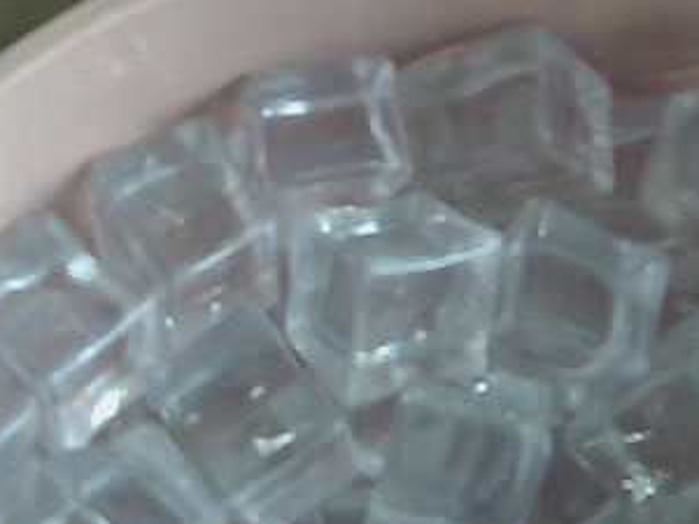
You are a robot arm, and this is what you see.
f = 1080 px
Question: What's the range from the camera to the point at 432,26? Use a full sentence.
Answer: The point at 432,26 is at a depth of 14.4 cm.

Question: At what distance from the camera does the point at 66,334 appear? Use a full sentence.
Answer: The z-distance from the camera to the point at 66,334 is 14.6 cm.

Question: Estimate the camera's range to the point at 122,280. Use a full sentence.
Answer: The distance between the lens and the point at 122,280 is 14.9 cm.

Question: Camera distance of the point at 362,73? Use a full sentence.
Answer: The depth of the point at 362,73 is 15.0 cm.

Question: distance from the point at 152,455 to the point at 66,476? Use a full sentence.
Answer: The vector from the point at 152,455 to the point at 66,476 has a length of 1.2 cm.

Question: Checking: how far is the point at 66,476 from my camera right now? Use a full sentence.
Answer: Judging by eye, the point at 66,476 is 14.9 cm from the camera.

